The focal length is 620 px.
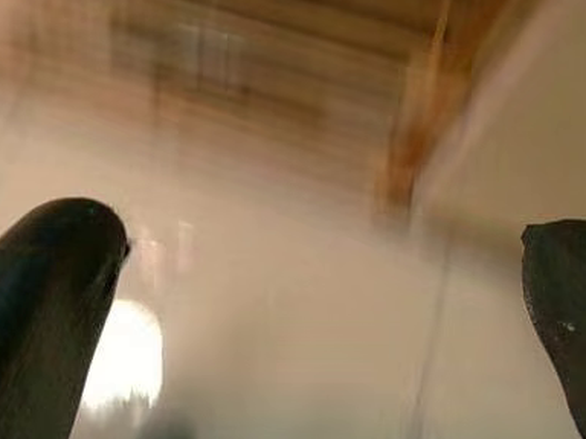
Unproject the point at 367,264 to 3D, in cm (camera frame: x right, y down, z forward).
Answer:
(9.4, 5.6, 79.4)

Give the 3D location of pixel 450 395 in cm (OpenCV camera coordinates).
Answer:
(18.4, 20.5, 73.8)

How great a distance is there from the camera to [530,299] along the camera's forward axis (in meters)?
0.10

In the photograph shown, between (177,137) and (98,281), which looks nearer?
(98,281)

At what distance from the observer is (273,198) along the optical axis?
2.708 ft

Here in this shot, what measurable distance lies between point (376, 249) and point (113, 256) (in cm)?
71.8

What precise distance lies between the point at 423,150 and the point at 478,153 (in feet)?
0.32

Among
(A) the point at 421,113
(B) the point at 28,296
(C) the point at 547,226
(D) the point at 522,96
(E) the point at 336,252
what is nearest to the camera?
(B) the point at 28,296

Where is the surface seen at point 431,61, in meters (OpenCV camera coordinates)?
(0.121, -0.138, 0.533)

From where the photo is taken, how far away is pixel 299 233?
81.0 cm

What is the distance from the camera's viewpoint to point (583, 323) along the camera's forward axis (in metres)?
0.08

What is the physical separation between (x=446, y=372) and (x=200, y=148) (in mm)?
425

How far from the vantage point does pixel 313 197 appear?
826 mm

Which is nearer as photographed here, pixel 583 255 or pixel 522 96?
pixel 583 255

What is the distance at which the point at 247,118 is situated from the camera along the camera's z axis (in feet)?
2.77

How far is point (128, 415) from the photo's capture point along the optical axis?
28.23 inches

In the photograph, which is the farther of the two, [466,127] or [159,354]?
[159,354]

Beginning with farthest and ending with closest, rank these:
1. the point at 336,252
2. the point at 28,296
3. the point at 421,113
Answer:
the point at 336,252, the point at 421,113, the point at 28,296

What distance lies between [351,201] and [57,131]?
16.13 inches

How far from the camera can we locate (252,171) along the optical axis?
32.90 inches

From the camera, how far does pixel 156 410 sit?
723mm

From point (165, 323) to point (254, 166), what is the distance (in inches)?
9.34

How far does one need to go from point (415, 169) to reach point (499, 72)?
275 millimetres
